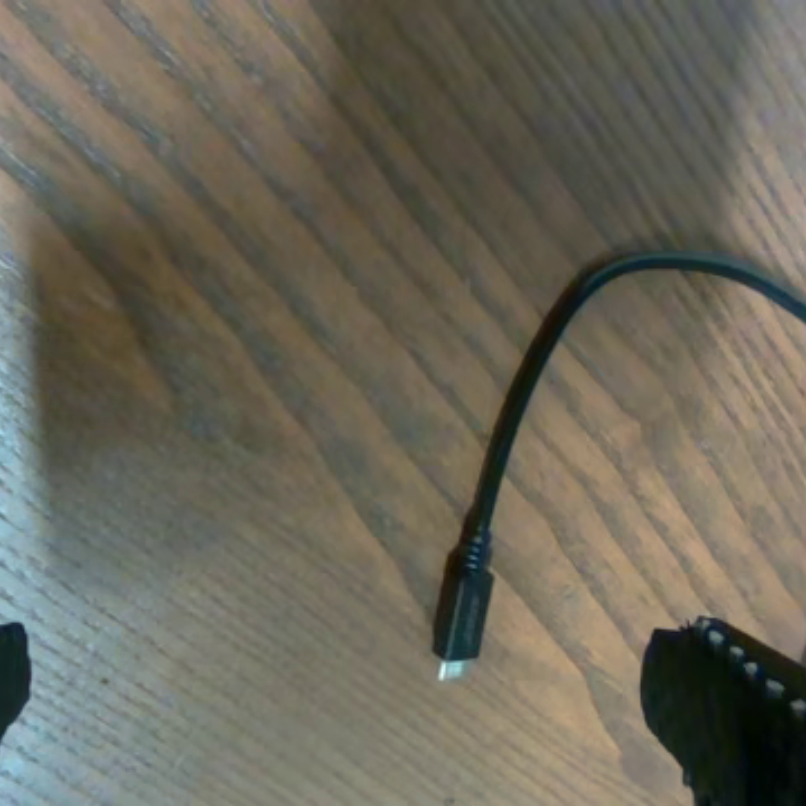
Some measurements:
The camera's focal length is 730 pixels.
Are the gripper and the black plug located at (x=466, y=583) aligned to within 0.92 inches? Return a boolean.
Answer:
false
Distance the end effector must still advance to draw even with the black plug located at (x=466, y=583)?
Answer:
6.5 centimeters or so.
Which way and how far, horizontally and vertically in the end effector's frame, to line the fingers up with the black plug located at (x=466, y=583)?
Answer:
Go 3.1 centimeters right and 4.2 centimeters down.
